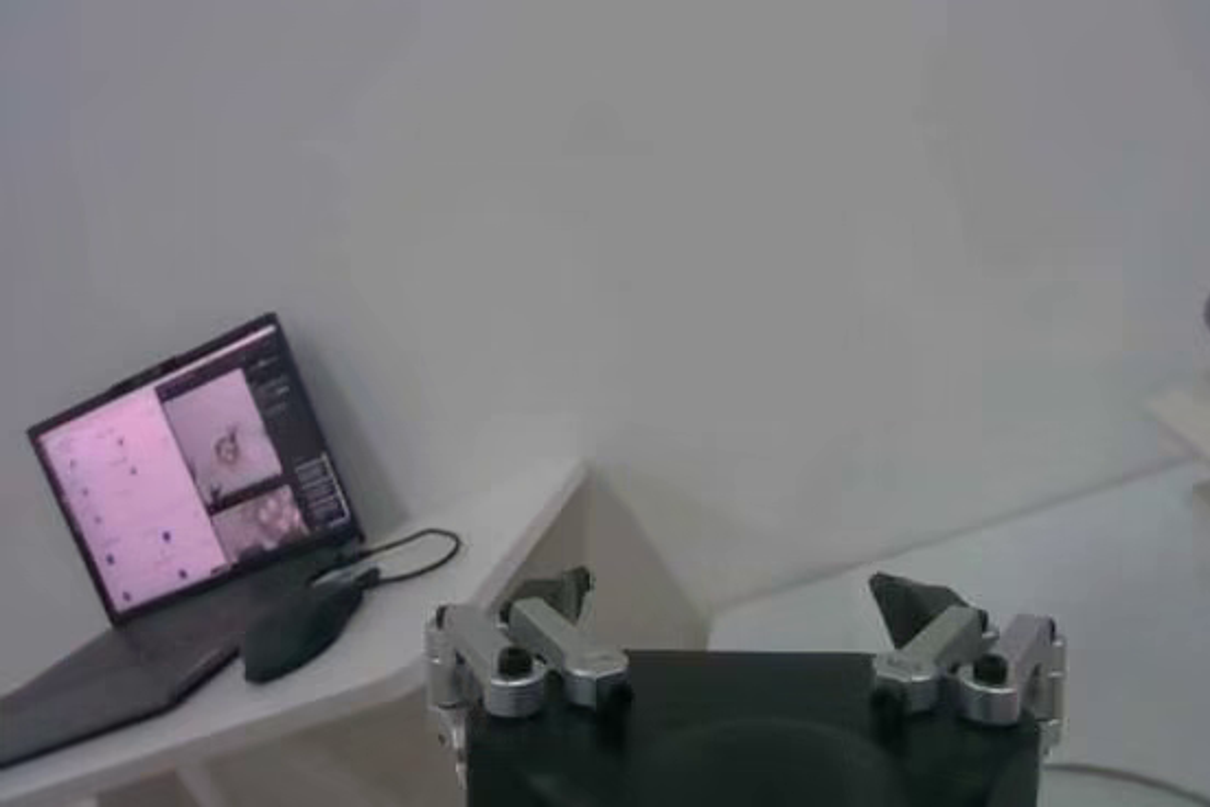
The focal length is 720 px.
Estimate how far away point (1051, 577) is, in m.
0.577
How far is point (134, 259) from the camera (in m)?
0.743
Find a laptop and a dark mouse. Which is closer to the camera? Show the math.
Laptop: at (187, 463), depth ≈ 76.5 cm
Dark mouse: at (294, 632), depth ≈ 49.0 cm
Compare the depths: 49.0 < 76.5
Closer to the camera: dark mouse
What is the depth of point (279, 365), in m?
0.721
